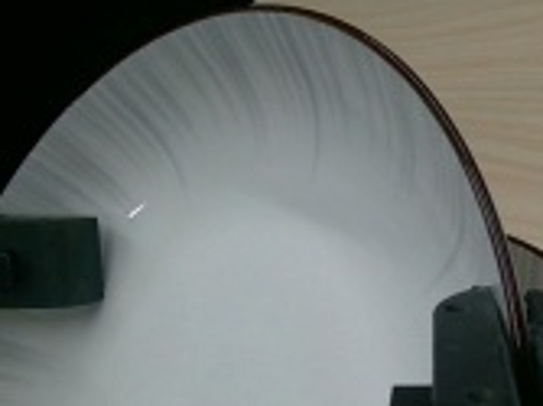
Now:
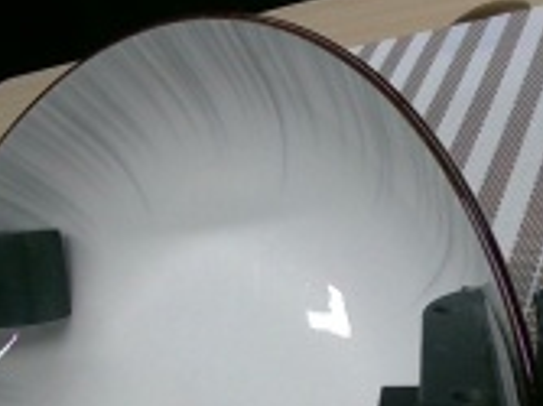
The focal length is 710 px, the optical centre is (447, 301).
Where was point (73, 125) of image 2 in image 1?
moved
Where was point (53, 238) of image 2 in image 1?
moved
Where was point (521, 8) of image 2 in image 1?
out of view
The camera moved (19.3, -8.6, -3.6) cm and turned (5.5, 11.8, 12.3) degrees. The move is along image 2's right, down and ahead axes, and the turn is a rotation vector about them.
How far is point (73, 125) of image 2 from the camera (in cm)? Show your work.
In image 1: it moved, so can't triangulate
Depth ≈ 17.1 cm
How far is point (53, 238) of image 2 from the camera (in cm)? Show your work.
In image 1: it moved, so can't triangulate
Depth ≈ 17.8 cm
